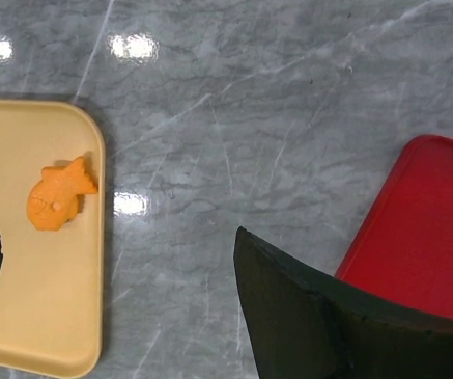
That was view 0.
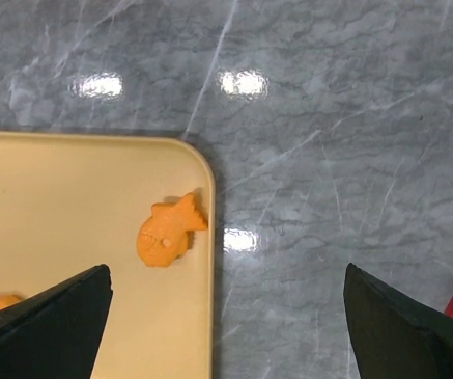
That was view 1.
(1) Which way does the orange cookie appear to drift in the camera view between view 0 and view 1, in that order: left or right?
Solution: right
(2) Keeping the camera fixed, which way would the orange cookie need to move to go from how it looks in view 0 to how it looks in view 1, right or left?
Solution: right
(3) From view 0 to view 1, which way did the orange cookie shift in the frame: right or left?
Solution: right
